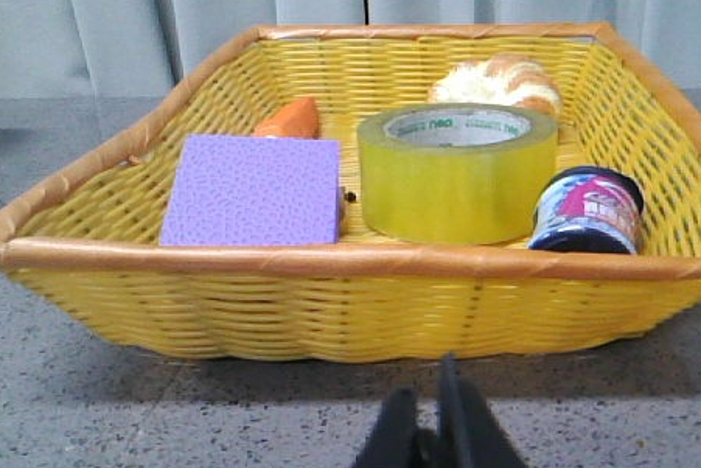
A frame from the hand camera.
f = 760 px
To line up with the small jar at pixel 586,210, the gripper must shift right.
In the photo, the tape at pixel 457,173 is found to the right of the gripper.
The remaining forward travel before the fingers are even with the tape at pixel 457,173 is 27 cm.
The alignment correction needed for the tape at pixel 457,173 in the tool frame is 1 cm right and 3 cm down.
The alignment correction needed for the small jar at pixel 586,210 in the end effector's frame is 6 cm right and 3 cm down.
